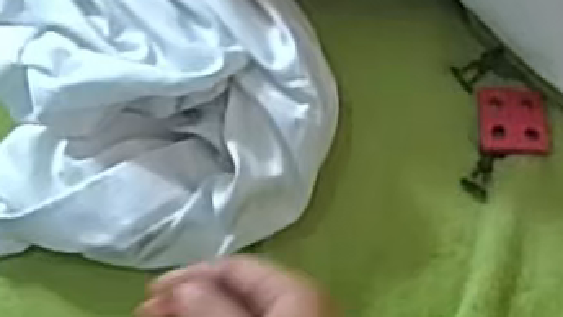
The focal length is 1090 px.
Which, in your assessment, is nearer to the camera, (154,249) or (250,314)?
(250,314)

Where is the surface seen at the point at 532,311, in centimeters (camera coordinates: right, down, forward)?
(18.0, 10.9, 79.4)

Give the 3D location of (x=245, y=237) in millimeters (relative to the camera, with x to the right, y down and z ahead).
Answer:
(-25, 56, 766)

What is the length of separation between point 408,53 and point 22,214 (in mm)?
319

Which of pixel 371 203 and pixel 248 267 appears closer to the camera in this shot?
pixel 248 267

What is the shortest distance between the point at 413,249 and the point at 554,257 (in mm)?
101

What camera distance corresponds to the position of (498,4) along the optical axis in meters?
0.78

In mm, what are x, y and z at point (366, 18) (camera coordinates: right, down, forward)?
(66, -109, 847)

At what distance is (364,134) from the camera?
2.731 feet

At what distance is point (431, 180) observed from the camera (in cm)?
82.4

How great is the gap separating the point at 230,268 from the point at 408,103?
0.32 meters

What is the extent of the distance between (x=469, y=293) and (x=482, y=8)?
0.20m

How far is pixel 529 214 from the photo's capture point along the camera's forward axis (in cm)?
81.3

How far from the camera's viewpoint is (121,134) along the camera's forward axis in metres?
0.79

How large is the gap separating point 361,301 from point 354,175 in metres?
0.10

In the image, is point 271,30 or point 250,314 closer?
point 250,314

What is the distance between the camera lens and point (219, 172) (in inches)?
30.74

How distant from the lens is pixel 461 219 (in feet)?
2.67

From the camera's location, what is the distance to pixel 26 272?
78.5 cm

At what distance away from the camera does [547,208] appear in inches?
32.08

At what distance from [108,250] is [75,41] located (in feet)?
0.49
